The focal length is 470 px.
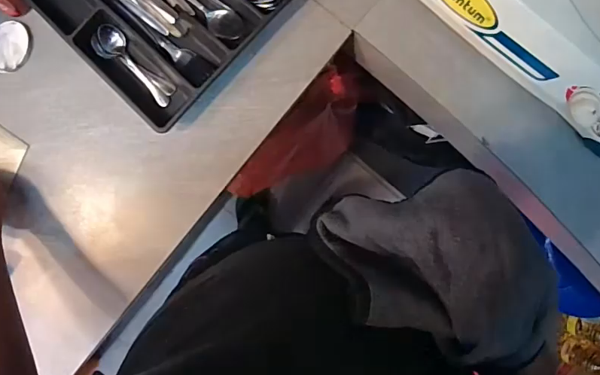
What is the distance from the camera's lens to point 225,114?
590mm

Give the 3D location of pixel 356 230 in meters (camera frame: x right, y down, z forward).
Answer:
(0.042, 0.033, 0.346)

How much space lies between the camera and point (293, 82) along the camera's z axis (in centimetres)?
59.8

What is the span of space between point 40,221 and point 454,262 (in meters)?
0.55

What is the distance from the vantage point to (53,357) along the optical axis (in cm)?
57.5

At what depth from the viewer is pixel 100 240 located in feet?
1.94

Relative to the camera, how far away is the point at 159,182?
0.59m

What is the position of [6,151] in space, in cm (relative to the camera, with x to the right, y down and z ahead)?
(-41.9, -4.3, 56.6)

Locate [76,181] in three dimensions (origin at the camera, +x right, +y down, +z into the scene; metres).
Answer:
(-0.305, -0.003, 0.582)

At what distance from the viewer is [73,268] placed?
58.7cm

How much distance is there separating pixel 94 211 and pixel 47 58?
0.23m

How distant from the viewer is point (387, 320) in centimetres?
29.0

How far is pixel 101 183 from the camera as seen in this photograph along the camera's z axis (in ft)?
1.92

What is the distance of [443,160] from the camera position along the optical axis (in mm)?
1463
